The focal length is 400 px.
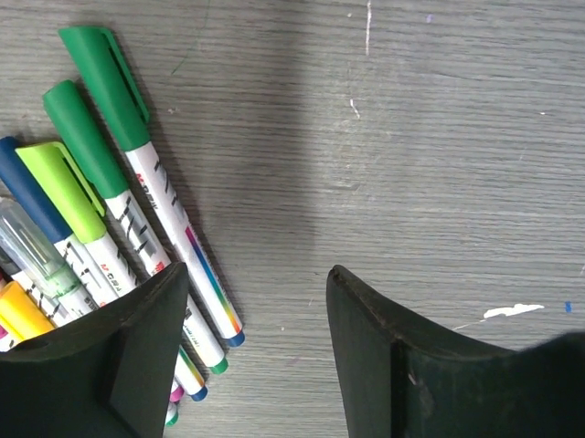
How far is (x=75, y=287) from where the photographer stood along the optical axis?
15.9 cm

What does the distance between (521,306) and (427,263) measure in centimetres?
5.8

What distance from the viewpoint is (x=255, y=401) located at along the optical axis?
21.1 centimetres

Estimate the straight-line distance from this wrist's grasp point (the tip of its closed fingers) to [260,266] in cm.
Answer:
2.6

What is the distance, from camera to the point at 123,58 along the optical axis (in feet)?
0.429

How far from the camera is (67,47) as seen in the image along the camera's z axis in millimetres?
121

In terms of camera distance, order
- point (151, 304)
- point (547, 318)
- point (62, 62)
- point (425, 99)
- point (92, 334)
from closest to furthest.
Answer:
point (92, 334)
point (151, 304)
point (62, 62)
point (425, 99)
point (547, 318)

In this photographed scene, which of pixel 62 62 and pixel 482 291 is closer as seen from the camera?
pixel 62 62

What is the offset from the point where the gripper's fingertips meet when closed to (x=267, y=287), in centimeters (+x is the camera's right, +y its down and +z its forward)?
(0.3, 1.1, 3.1)

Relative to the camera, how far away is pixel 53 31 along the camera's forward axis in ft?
0.410

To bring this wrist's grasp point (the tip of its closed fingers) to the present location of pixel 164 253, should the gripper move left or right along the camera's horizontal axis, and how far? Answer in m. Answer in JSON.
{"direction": "left", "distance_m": 0.038}

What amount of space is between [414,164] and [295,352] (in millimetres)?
107

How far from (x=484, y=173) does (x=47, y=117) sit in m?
0.170

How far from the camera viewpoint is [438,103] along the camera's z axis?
0.151 meters

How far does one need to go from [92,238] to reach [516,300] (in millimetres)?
195

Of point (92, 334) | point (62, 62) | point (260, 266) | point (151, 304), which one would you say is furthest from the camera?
point (260, 266)

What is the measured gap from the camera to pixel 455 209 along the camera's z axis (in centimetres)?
17.2

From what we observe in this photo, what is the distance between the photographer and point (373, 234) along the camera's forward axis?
0.173 metres

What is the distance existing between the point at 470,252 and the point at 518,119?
0.194ft

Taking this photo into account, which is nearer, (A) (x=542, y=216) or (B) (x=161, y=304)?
(B) (x=161, y=304)

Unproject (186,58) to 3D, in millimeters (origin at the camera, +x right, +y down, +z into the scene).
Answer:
(-36, -55, 134)

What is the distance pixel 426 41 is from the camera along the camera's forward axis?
0.141 metres

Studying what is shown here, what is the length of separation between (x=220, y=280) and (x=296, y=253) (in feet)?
0.118

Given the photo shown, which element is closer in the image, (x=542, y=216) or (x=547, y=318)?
(x=542, y=216)

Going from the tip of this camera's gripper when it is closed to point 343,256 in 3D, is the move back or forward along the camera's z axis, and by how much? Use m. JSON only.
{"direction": "forward", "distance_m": 0.028}

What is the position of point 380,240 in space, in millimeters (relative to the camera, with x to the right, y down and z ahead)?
(38, 9, 174)

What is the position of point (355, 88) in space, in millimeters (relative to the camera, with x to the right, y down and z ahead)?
(22, -47, 145)
